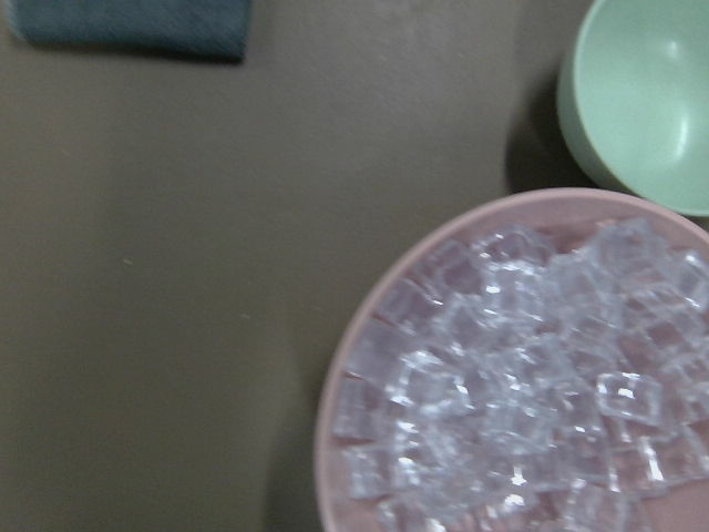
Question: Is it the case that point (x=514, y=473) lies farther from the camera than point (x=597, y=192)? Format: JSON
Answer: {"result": true}

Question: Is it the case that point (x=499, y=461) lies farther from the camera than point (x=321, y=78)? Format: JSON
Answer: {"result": false}

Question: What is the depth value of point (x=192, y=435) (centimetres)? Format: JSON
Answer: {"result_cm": 27.7}

